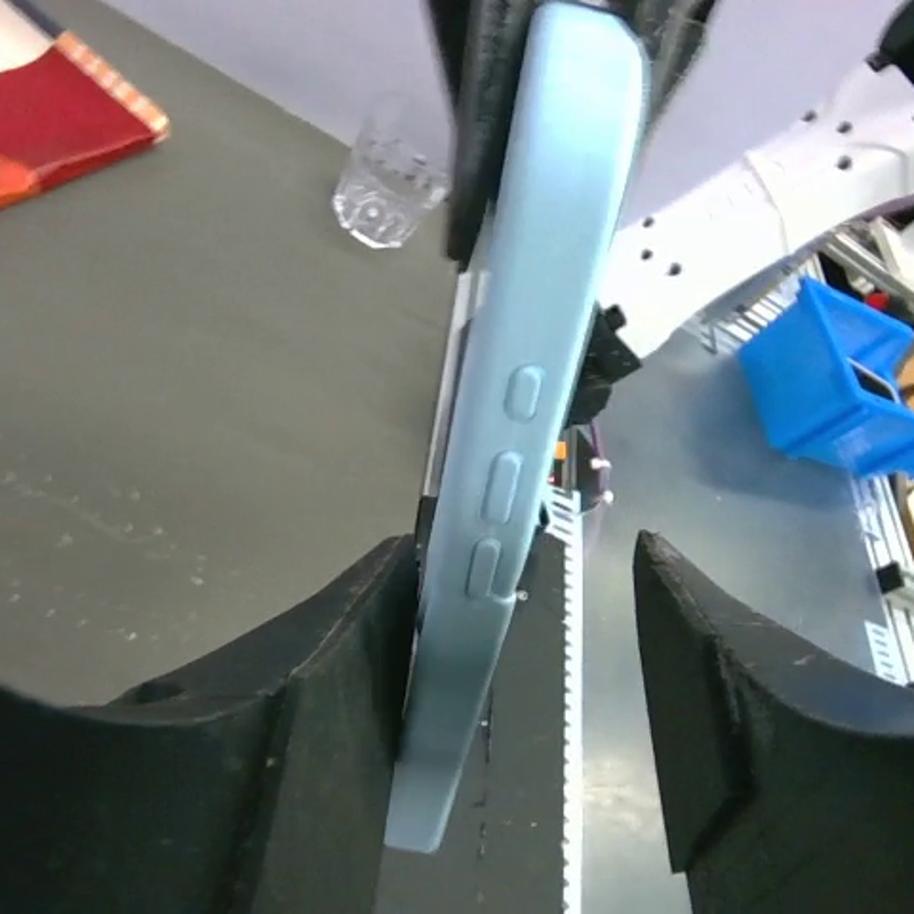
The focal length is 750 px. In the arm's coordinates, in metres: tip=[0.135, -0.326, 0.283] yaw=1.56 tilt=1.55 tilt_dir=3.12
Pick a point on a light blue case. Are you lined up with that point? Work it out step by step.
Light blue case: pixel (581, 94)
Where the gripper would land if lowered straight down: (206, 820)
Error right in the picture ≈ -0.042 m, ignoring height (the point only appears right of the landing spot because of the viewpoint)
Error up in the picture ≈ 0.001 m
Picture right, in the arm's axes = (cos(yaw), sin(yaw)) = (cos(1.56), sin(1.56)) = (0.011, 1.000)
Picture up, in the arm's axes = (-sin(yaw), cos(yaw)) = (-1.000, 0.011)
Move = error right × picture right + error up × picture up = -0.042 × (0.011, 1.000) + 0.001 × (-1.000, 0.011) = (-0.001, -0.042) m
Goal = tip + move = (0.135, -0.326) + (-0.001, -0.042) = (0.134, -0.368) m
Length of the move = √((-0.001)² + (-0.042)²) = 0.042 m
Lined up (within 0.02 m)? 0.042 ≥ 0.02, so no
